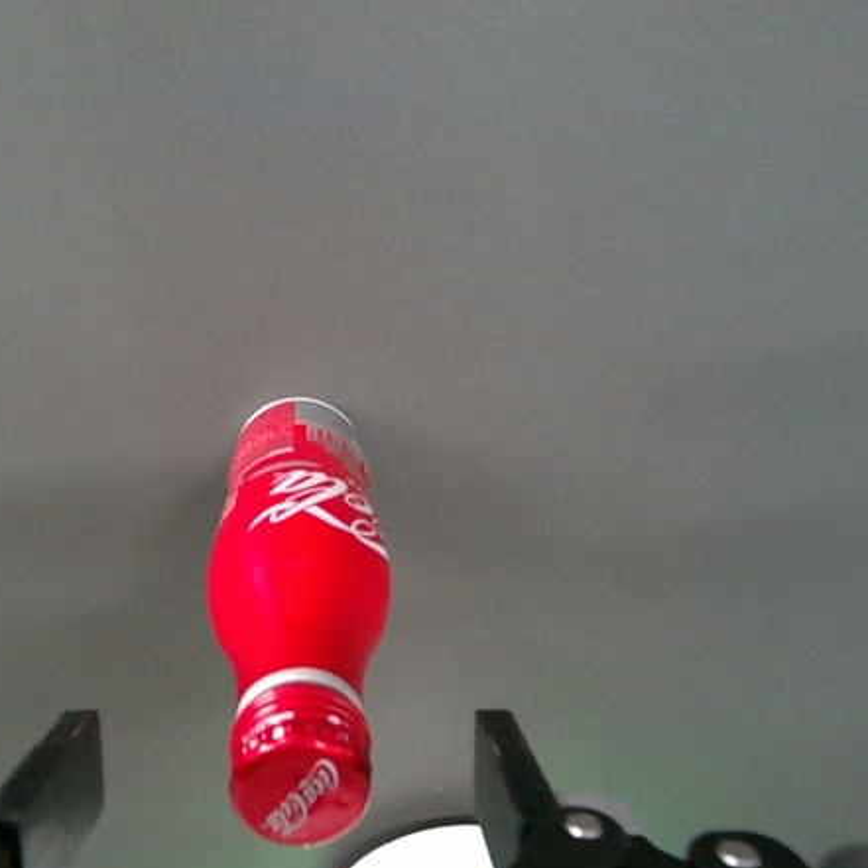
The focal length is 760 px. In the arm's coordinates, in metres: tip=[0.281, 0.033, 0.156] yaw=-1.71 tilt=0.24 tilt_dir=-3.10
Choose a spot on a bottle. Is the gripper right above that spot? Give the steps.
Bottle: pixel (302, 569)
Where the gripper would land: (278, 733)
Error right in the image ≈ 0.006 m
Error up in the image ≈ 0.019 m
Image right, in the arm's axes = (cos(yaw), sin(yaw)) = (cos(-1.71), sin(-1.71)) = (-0.139, -0.990)
Image up, in the arm's axes = (-sin(yaw), cos(yaw)) = (0.990, -0.139)
Move = error right · image right + error up · image up = 0.006 · (-0.139, -0.990) + 0.019 · (0.990, -0.139) = (0.018, -0.009) m
Target = tip + move = (0.281, 0.033) + (0.018, -0.009) = (0.299, 0.024) m
Distance to move = √(0.018² + (-0.009)²) = 0.02012 m
Lined up (within 0.02 m)? 0.02012 ≥ 0.02, so no
